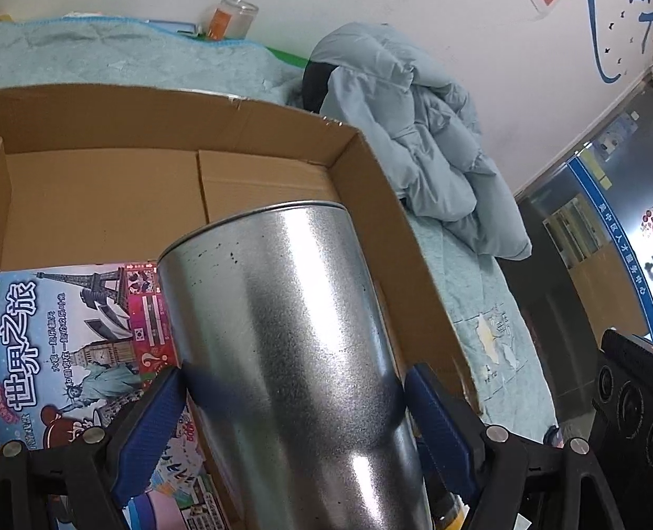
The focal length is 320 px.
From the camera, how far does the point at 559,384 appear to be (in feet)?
6.244

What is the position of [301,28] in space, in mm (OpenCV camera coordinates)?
(-45, -593, 646)

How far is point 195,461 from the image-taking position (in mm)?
154

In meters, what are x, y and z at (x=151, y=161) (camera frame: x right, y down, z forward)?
(-0.172, -0.106, 0.277)

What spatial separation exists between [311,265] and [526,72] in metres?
1.504

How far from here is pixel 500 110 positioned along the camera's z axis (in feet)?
3.952

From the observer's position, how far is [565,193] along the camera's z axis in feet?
6.158

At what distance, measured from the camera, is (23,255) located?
165 mm

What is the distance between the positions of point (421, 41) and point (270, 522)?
1.094m

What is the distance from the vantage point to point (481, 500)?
5.3 centimetres

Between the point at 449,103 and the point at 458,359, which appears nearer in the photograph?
the point at 458,359

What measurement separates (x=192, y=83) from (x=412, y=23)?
696 millimetres

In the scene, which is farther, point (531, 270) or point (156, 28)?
point (531, 270)

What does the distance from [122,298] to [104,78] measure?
0.358 meters

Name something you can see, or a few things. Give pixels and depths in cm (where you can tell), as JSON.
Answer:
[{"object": "colourful board game box", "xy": [85, 361], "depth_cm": 14.3}, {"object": "teal cloth", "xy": [494, 335], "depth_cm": 48.0}, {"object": "shallow cardboard box", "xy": [96, 188], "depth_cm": 23.0}, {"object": "tall silver metal can", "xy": [306, 361], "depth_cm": 9.2}, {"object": "glass jar", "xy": [232, 18]}, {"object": "light blue jacket", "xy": [426, 136], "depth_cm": 44.0}]

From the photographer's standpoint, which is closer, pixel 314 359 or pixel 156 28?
pixel 314 359

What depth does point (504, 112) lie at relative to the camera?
1224 millimetres

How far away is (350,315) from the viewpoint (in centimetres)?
10.3
